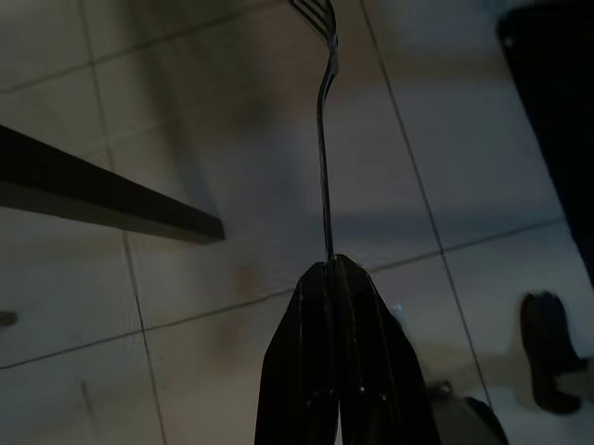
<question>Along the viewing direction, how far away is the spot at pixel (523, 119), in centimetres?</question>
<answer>68.3 centimetres.</answer>
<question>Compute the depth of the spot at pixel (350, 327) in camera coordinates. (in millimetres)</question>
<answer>79 millimetres.</answer>
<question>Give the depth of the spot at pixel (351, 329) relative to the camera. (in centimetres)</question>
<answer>7.8 centimetres.</answer>
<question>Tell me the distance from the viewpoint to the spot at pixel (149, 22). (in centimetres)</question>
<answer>83.5 centimetres.</answer>
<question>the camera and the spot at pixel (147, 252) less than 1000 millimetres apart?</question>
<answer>Yep.</answer>
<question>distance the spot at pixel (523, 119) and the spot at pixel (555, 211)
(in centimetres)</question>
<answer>17.6 centimetres.</answer>
